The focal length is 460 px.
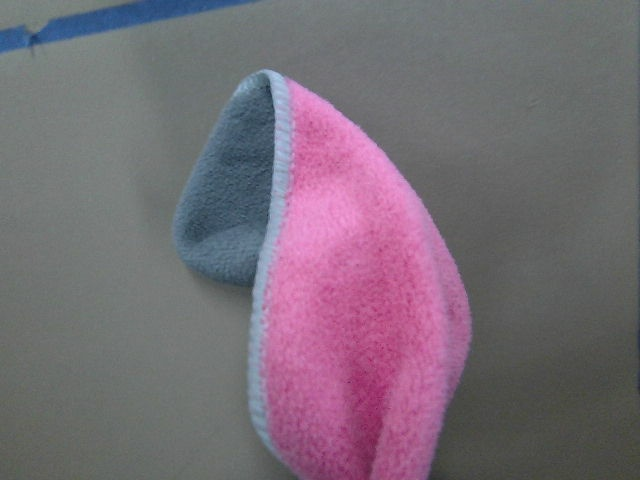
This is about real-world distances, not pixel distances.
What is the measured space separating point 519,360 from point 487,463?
0.055m

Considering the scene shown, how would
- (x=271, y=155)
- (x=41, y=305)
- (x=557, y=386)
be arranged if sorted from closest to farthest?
1. (x=271, y=155)
2. (x=557, y=386)
3. (x=41, y=305)

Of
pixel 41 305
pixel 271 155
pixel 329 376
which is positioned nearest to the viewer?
pixel 329 376

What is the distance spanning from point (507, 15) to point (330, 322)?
0.145m

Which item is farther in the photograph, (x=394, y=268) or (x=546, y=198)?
(x=546, y=198)

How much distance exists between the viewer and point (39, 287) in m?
0.243

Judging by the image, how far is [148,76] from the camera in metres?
0.214

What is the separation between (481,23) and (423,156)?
5.8 cm

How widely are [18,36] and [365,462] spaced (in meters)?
0.241

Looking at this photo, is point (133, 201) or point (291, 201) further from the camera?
point (133, 201)

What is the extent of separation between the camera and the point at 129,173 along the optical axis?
0.735 ft

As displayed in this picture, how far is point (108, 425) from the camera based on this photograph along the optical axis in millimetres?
253

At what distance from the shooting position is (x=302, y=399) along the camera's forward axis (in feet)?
0.440

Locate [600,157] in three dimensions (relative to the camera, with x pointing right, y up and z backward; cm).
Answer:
(11.6, 3.4, -19.2)

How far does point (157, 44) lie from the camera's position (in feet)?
0.689

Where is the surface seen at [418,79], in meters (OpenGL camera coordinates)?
(0.041, 0.068, -0.197)

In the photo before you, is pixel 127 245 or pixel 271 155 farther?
pixel 127 245

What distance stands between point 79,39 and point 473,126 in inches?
7.25

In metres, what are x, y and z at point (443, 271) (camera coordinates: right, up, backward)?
(0.038, -0.010, -0.145)

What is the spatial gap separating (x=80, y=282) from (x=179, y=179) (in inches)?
3.10

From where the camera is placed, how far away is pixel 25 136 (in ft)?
0.749

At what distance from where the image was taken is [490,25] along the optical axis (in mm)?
189

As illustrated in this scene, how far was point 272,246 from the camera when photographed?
0.478 feet
